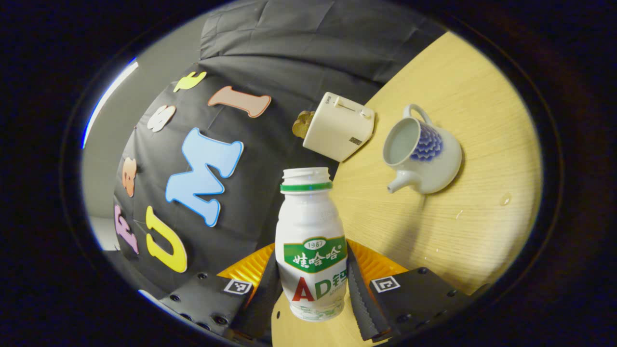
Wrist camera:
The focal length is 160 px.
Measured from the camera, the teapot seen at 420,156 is 102 millimetres away.
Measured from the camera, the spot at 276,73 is 611 millimetres away.
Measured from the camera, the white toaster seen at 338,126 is 358 millimetres away.
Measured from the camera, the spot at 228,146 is 537 millimetres away.
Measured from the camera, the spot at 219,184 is 512 millimetres away.
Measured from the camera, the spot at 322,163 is 607 millimetres away.
